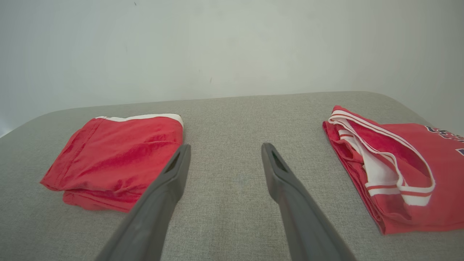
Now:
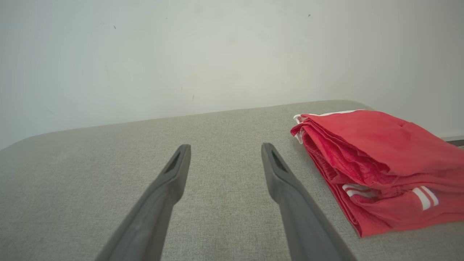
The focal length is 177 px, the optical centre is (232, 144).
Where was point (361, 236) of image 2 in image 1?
[383, 233]
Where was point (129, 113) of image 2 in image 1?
[146, 93]
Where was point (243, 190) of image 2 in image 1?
[263, 178]
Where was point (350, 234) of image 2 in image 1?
[372, 230]
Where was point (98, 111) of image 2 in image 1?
[116, 90]
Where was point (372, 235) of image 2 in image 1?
[395, 233]
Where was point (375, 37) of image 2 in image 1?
[410, 25]
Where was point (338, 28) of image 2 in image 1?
[372, 12]
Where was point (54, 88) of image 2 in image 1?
[74, 65]
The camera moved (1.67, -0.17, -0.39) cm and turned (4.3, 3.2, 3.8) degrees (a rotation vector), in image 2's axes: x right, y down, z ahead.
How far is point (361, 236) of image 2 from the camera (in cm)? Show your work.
In image 1: (383, 233)
Lens distortion: too large to triangulate
Depth ≈ 17.3 cm
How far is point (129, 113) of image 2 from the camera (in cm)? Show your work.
In image 1: (146, 93)
Lens distortion: small
Corrected for the turn = (146, 93) rotated by (-4.3, -3.2, -3.8) degrees = (132, 112)
Disparity in x = 132 − 129 = 3 px, too small to triangulate
Depth ≈ 66.0 cm
